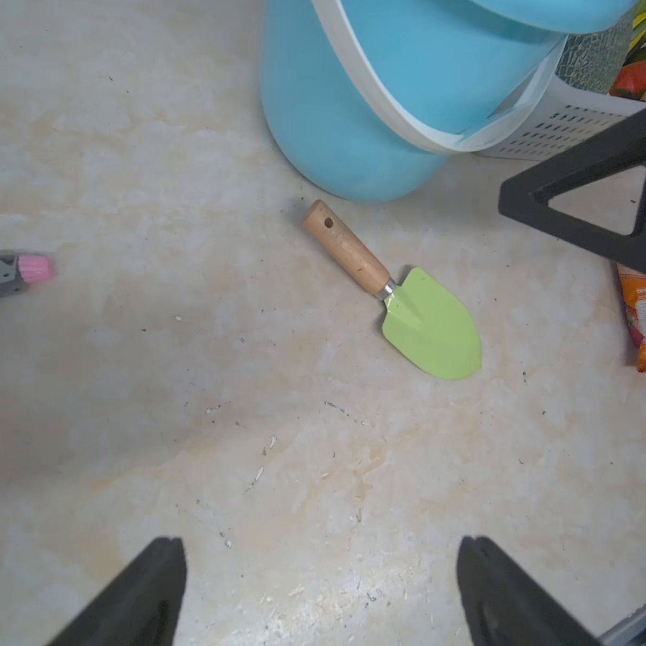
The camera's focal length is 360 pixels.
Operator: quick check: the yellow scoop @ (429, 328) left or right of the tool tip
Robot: right
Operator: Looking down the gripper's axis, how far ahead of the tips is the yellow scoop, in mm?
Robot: 209
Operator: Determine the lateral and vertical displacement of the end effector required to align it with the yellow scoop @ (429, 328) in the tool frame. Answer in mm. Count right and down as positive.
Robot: (99, 38)
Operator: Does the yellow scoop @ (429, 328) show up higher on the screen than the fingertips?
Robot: yes
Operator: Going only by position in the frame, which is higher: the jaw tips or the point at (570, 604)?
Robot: the jaw tips
